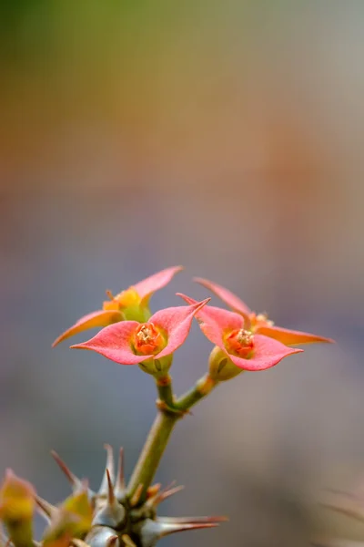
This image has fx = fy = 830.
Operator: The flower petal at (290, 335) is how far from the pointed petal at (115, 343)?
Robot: I'd say 0.024 metres.
